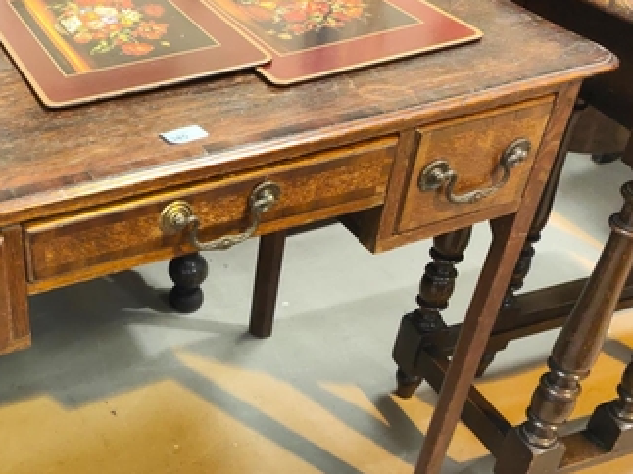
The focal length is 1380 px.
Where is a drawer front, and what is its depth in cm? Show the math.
Position in the image: (210, 212)
Endpoints: (30, 259), (390, 165)
Apparent size = √((390 - 30)² + (259 - 165)²) = 372 px
Actual size ≈ 33.8 cm
Distance from the camera = focal length × actual size / apparent size = 1380 × 33.8 / 372 = 125.4 cm
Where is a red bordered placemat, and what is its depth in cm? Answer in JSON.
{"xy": [324, 10], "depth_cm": 141.2}
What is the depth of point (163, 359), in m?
1.997
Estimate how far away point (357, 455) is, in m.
1.833
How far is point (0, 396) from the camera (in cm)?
193.3
